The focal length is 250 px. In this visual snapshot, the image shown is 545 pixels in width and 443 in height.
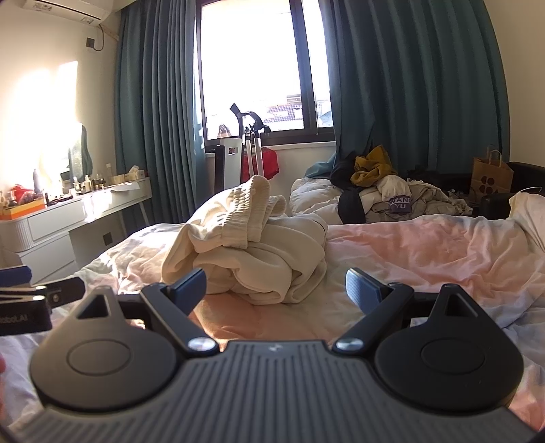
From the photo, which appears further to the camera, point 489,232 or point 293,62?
point 293,62

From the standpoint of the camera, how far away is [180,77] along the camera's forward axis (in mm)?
1590

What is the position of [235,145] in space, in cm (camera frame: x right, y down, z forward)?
(-20.3, -32.1, 119.4)

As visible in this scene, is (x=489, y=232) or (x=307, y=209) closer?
(x=489, y=232)

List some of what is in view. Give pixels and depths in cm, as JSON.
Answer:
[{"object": "brown paper bag", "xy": [491, 174], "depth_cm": 110.9}]

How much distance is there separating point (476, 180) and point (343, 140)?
896 mm

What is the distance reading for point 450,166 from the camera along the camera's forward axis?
1401 millimetres

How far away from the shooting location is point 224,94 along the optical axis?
1.788 meters

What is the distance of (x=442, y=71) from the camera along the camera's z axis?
4.078 ft

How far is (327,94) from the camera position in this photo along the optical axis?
5.386ft

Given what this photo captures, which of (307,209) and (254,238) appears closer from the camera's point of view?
(254,238)

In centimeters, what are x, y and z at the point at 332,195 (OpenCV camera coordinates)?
(27.1, -8.3, 123.4)

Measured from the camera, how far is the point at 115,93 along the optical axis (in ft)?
5.535

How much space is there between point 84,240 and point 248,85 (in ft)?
5.614

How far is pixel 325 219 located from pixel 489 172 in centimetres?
109.9

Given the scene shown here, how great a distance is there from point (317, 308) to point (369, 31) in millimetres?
1688

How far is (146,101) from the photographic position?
1690 millimetres

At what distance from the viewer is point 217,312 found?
1.251ft
